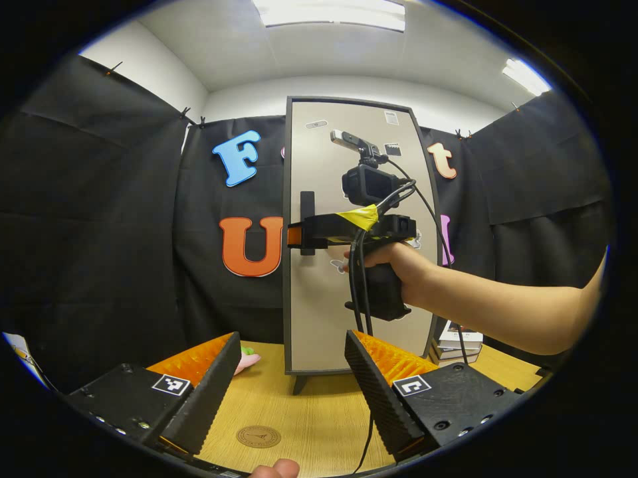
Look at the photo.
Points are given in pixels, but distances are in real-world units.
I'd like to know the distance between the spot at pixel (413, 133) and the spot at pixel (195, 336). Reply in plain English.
Going straight from the spot at pixel (413, 133) to the spot at pixel (195, 336) covers 1.286 m.
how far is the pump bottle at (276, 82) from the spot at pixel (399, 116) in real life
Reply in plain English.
I don't see any pump bottle in this image.
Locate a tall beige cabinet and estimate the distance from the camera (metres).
(321, 312), 0.453 m
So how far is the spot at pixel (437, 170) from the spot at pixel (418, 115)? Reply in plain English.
The vector from the spot at pixel (437, 170) to the spot at pixel (418, 115) has a length of 0.642 m.
